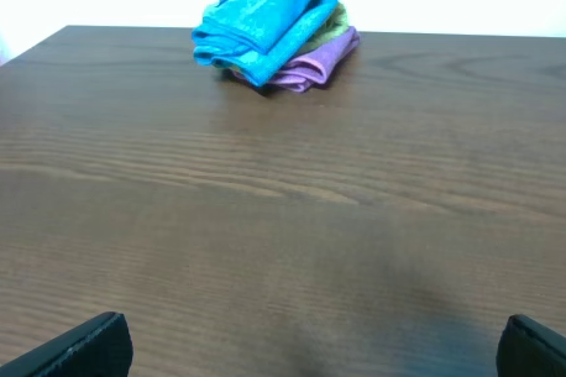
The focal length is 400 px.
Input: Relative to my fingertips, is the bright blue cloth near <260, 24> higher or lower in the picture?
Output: Higher
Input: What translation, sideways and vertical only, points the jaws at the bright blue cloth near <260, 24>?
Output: Left: 51 mm, then up: 47 mm
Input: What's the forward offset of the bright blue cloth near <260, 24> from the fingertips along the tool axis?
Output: 362 mm
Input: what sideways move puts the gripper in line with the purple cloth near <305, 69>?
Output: Left: 6 mm
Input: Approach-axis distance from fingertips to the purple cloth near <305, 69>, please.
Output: 386 mm
